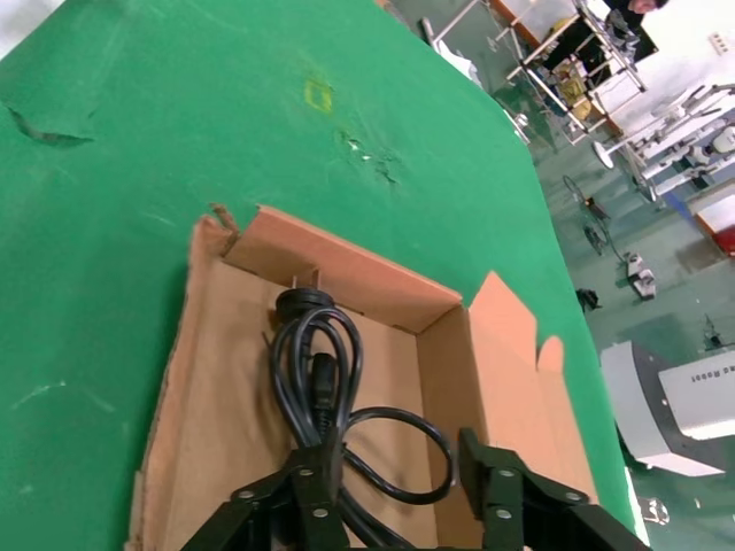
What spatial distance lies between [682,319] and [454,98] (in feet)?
13.640

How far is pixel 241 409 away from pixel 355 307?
0.383ft

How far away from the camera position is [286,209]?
1.155 feet

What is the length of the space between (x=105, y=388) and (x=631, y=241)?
4.516m

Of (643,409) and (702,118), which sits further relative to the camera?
(702,118)

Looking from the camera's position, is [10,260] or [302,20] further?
[302,20]

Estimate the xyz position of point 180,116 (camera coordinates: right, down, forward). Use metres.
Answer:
(-0.137, -0.117, 0.323)

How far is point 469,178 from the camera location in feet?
1.919

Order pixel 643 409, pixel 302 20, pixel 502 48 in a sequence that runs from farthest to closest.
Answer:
1. pixel 502 48
2. pixel 643 409
3. pixel 302 20

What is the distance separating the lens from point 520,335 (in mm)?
434

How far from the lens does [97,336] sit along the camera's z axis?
0.732 ft

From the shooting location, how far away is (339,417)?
25.2 centimetres

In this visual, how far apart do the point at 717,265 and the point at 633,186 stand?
195.3 centimetres

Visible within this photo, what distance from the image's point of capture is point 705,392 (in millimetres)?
1929

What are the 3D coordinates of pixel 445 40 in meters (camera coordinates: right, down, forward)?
(0.564, -1.786, 3.359)

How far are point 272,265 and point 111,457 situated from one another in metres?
0.138

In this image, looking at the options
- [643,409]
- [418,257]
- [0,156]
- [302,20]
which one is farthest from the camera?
[643,409]

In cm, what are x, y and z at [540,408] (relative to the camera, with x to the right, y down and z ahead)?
(16.2, 12.3, 42.5)

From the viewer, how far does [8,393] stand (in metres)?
0.191

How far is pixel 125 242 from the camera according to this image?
0.254 meters

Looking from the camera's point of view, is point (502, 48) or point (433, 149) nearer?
point (433, 149)

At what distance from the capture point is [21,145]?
0.766ft

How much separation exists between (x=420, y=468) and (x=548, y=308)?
31.6 cm
